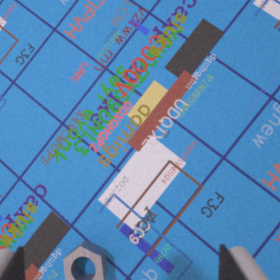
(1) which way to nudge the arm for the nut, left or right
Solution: left
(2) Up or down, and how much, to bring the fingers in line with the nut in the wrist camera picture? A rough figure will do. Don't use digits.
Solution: down: seven centimetres
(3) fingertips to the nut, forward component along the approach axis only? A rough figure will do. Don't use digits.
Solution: nine centimetres
